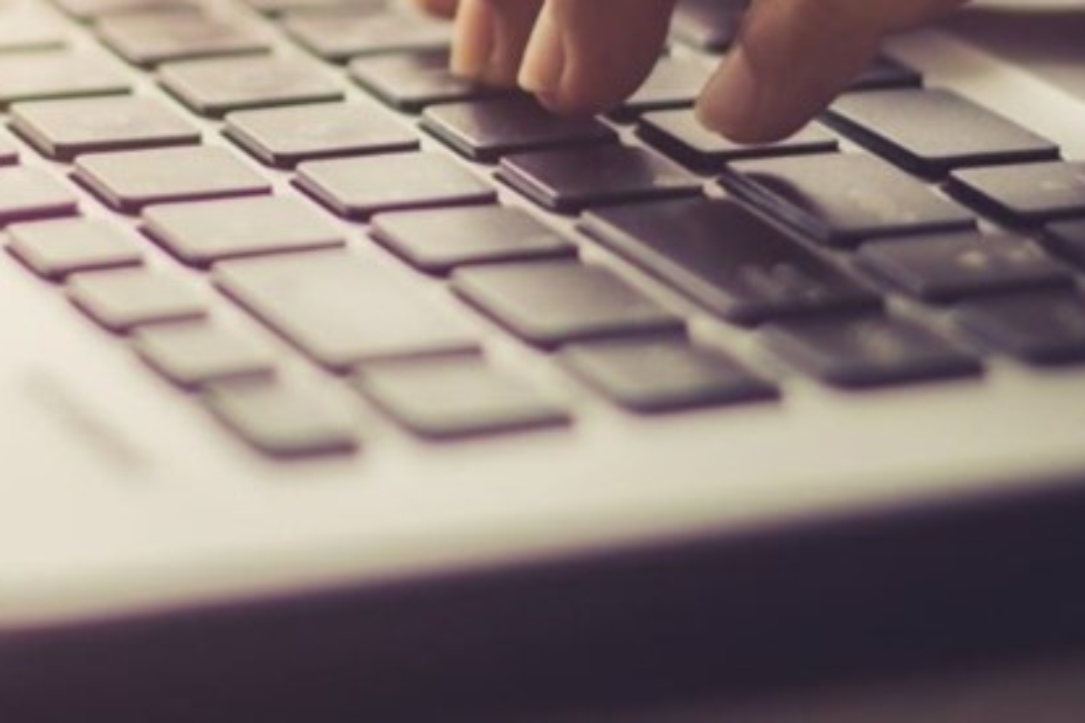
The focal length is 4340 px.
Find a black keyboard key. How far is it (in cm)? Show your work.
Location: (727, 260)
Endpoints: (585, 216), (876, 307)
Size in pixels = sqrt((876 - 585)**2 + (307 - 216)**2) = 305 px
Real size ~ 2.3 cm
Distance from the camera = focal length * real size / size in pixels = 4340 * 2.3 / 305 = 32.7 cm
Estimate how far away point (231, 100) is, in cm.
37.0
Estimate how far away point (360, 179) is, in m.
0.35
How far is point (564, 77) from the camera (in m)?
0.36
